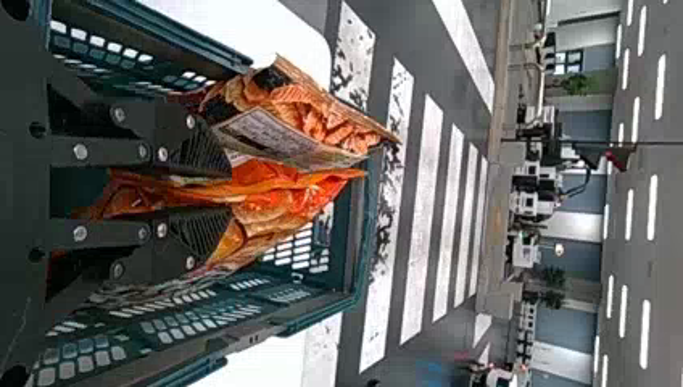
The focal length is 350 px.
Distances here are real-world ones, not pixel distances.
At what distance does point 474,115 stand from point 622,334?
7.237m

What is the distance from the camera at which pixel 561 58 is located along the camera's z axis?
1293.2 centimetres

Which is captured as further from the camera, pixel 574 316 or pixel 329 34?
pixel 574 316

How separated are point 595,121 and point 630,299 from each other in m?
6.943

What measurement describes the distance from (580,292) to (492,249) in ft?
26.335

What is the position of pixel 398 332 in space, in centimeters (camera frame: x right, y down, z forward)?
(48.6, 120.6, 297.5)

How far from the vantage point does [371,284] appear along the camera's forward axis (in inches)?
97.23

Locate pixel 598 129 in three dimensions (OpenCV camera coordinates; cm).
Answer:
(890.7, -215.6, 1200.8)

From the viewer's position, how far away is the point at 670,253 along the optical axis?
549.0 centimetres

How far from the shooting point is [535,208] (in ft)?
26.755

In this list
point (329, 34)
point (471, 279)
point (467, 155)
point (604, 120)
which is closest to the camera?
point (329, 34)

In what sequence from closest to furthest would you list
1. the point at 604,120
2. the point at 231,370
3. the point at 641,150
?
the point at 231,370, the point at 641,150, the point at 604,120

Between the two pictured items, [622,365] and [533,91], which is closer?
[622,365]

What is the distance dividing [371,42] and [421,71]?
91.3 centimetres

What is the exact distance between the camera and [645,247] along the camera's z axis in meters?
6.941

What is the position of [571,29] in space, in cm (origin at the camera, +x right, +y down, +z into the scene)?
(856.9, -606.2, 1292.5)

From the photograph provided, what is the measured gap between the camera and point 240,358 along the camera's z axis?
450mm

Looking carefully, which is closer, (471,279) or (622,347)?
(471,279)

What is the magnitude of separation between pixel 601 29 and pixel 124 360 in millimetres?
16528

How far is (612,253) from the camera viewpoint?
393.78 inches

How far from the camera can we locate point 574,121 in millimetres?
12433

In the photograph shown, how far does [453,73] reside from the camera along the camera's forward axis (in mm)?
3838

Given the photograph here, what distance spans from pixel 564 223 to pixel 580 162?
11.025 feet
